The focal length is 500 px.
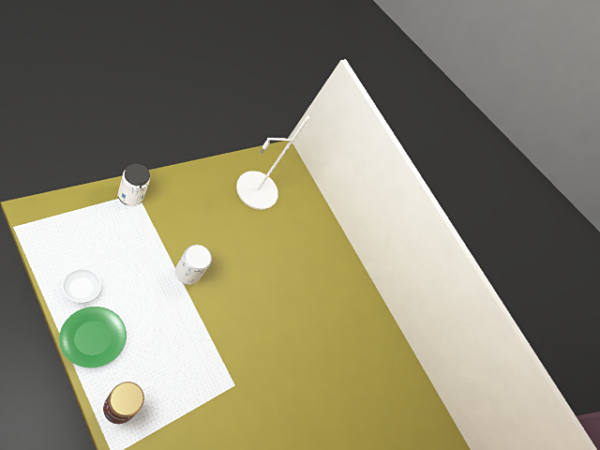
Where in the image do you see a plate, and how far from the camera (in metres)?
(93, 337), 1.202 metres

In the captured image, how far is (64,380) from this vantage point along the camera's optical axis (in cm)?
174.1

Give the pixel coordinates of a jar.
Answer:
[133, 185]

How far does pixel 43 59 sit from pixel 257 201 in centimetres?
145.0

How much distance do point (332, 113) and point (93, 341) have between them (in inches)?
37.71

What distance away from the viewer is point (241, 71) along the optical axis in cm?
283.1

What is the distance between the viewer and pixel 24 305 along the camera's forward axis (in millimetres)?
1798

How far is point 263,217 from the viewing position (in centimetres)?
158.8

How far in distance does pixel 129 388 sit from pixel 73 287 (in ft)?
1.037

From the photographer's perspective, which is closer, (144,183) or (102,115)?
(144,183)

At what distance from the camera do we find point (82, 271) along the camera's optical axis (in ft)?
4.097

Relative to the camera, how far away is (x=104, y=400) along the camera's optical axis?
1.153m

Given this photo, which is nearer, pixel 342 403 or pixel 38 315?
pixel 342 403

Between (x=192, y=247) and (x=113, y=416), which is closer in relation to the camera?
(x=113, y=416)

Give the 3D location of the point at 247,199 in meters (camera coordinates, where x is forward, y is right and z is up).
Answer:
(1.575, -0.167, 0.082)

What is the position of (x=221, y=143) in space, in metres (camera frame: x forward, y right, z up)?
(2.528, -0.397, 0.411)

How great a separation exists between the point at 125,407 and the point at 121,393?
0.031 m

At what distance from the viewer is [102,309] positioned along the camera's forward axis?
1.230 m

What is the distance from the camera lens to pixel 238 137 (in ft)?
8.517

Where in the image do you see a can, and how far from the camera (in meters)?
[123,402], 1.067 meters
